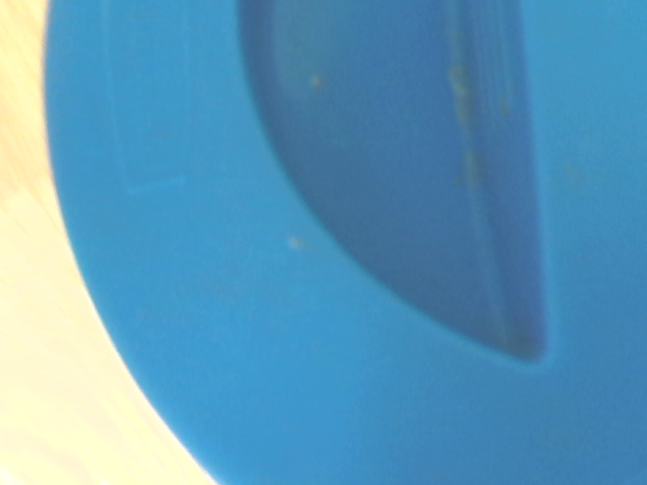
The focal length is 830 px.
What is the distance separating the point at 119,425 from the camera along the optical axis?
47.7 cm

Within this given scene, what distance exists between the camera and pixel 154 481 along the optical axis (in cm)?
51.5

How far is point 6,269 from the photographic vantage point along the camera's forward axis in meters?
0.393

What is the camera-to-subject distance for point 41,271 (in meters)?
0.399

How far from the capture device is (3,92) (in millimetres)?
338

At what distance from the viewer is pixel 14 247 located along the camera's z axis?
1.268ft

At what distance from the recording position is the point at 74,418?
46.5 centimetres
